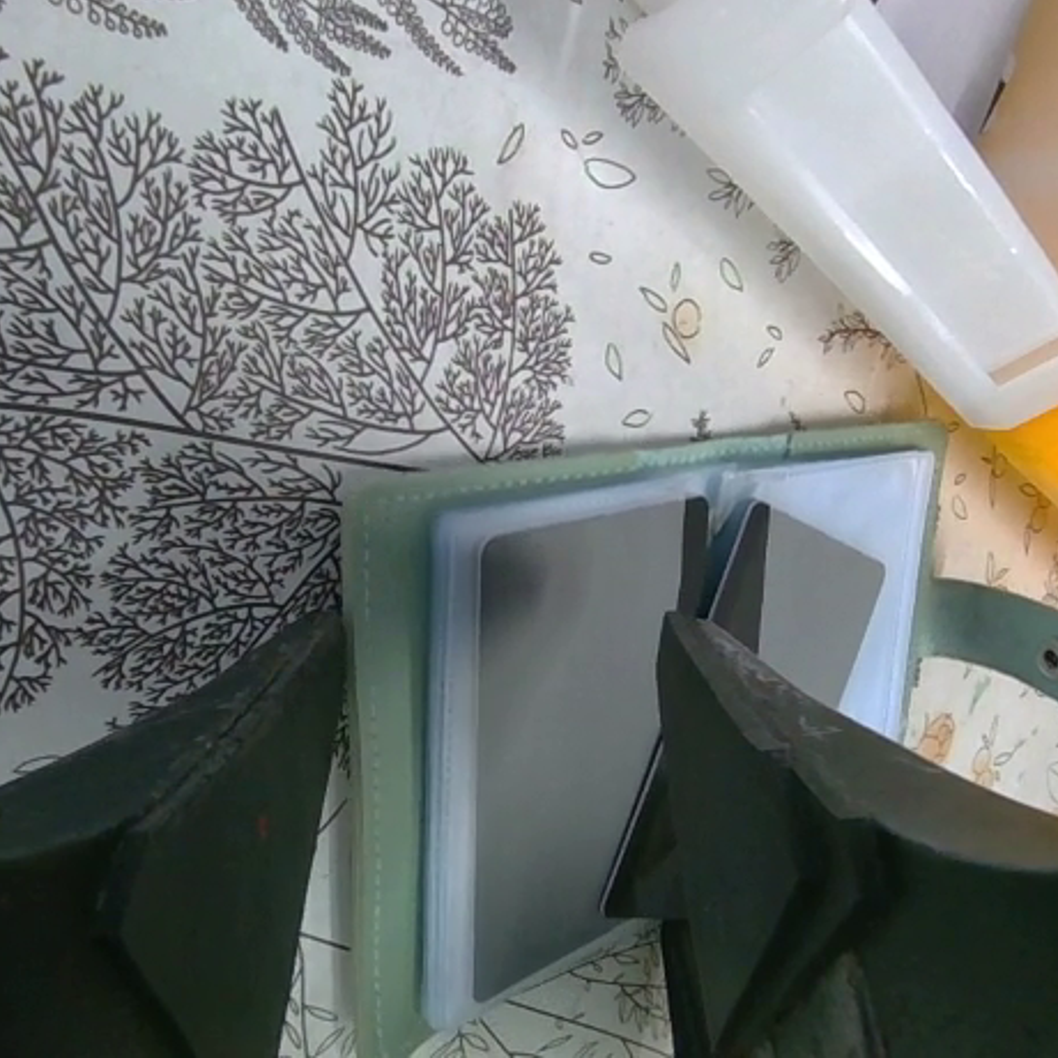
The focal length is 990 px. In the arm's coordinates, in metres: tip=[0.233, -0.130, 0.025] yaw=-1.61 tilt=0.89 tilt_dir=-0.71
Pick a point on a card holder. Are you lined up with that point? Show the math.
Card holder: pixel (394, 714)
Spot straight below the gripper: (455, 618)
Offset right in the picture ≈ -0.009 m
Offset up in the picture ≈ -0.015 m
Picture right, in the arm's axes = (cos(yaw), sin(yaw)) = (cos(-1.61), sin(-1.61)) = (-0.039, -0.999)
Picture up, in the arm's axes = (-sin(yaw), cos(yaw)) = (0.999, -0.039)
Move = offset right × picture right + offset up × picture up = -0.009 × (-0.039, -0.999) + (-0.015) × (0.999, -0.039) = (-0.015, 0.010) m
Target = tip + move = (0.233, -0.130) + (-0.015, 0.010) = (0.218, -0.120) m
Length of the move = √((-0.015)² + 0.010²) = 0.018 m
Lined up (within 0.02 m)? 0.018 < 0.02, so yes
